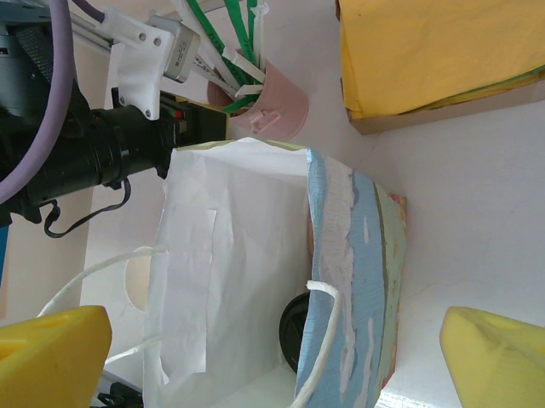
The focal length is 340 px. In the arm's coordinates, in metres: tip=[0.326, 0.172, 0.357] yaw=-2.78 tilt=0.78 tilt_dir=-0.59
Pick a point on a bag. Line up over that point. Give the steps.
Bag: at (229, 255)
Spot straight below the gripper: (421, 269)
Gap right in the image ~ -0.139 m
Gap up in the image ~ 0.017 m
Image right, in the arm's axes = (cos(yaw), sin(yaw)) = (cos(-2.78), sin(-2.78)) = (-0.935, -0.354)
Image up, in the arm's axes = (-sin(yaw), cos(yaw)) = (0.354, -0.935)
Move = gap right * image right + gap up * image up = -0.139 * (-0.935, -0.354) + 0.017 * (0.354, -0.935) = (0.136, 0.033) m
Target = tip + move = (0.326, 0.172) + (0.136, 0.033) = (0.462, 0.205) m
Length of the move = sqrt(0.136**2 + 0.033**2) = 0.140 m
Lined up before moving (within 0.02 m)? 0.140 >= 0.02, so no
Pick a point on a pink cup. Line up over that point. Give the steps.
Pink cup: at (285, 106)
Spot straight below the gripper: (421, 269)
Gap right in the image ~ -0.145 m
Gap up in the image ~ 0.209 m
Image right, in the arm's axes = (cos(yaw), sin(yaw)) = (cos(-2.78), sin(-2.78)) = (-0.935, -0.354)
Image up, in the arm's axes = (-sin(yaw), cos(yaw)) = (0.354, -0.935)
Move = gap right * image right + gap up * image up = -0.145 * (-0.935, -0.354) + 0.209 * (0.354, -0.935) = (0.210, -0.144) m
Target = tip + move = (0.326, 0.172) + (0.210, -0.144) = (0.536, 0.028) m
Length of the move = sqrt(0.210**2 + (-0.144)**2) = 0.255 m
Lined up before moving (within 0.02 m)? 0.255 >= 0.02, so no
